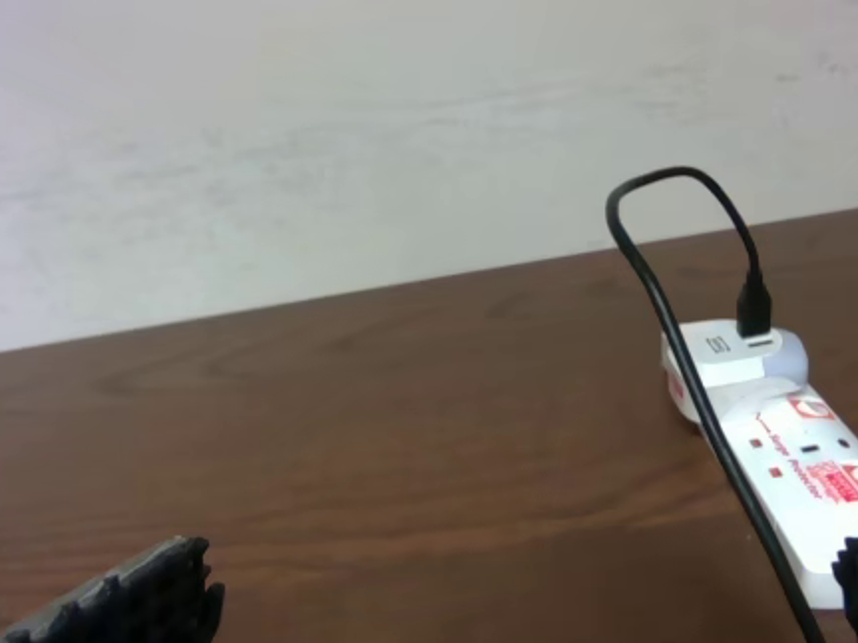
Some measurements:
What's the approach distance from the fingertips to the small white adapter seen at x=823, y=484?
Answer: Approx. 17.0 centimetres.
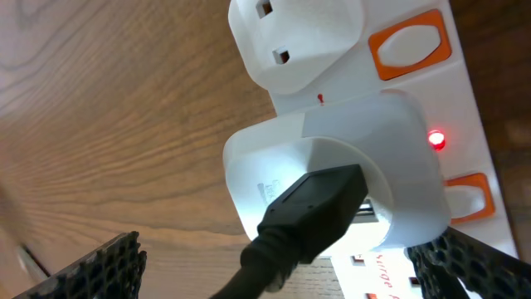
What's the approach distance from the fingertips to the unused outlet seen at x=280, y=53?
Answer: Approx. 3.3 centimetres.
